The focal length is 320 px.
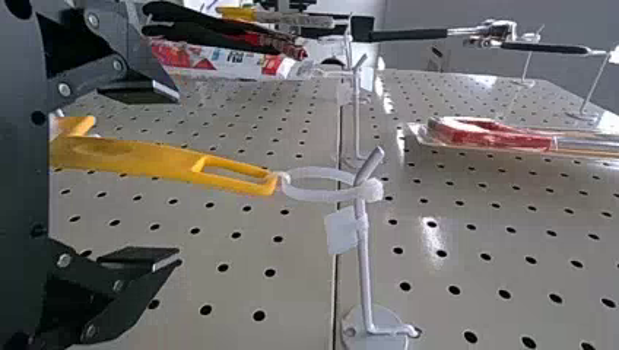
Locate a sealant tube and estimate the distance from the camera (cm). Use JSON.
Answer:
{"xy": [219, 64], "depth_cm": 25.1}

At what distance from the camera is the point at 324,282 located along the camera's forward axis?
0.19m

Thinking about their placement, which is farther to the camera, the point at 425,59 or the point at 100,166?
the point at 425,59

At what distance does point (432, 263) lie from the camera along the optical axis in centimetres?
20.5

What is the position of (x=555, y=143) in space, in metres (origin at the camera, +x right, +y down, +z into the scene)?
(0.193, -0.024, 0.252)

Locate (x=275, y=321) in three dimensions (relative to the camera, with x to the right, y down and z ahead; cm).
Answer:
(-2.1, 7.8, 16.7)

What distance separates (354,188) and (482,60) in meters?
1.52

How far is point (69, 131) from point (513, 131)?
1.100 ft

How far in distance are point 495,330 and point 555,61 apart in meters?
1.44

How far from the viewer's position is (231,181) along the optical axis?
117 mm

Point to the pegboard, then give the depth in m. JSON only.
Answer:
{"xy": [219, 285], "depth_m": 0.184}

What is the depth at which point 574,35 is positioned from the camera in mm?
1256

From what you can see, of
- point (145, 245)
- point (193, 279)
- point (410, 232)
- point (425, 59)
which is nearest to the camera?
point (193, 279)

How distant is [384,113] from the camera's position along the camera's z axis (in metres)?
0.43

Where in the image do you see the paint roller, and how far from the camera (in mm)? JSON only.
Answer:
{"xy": [145, 156], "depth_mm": 123}

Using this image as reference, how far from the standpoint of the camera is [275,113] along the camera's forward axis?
1.342 feet

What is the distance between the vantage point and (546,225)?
0.24 m

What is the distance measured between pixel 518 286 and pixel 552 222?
0.09 m

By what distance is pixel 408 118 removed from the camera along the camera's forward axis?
0.41 m

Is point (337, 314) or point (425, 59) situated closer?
point (337, 314)

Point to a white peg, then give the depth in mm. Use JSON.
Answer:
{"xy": [364, 241], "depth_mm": 129}
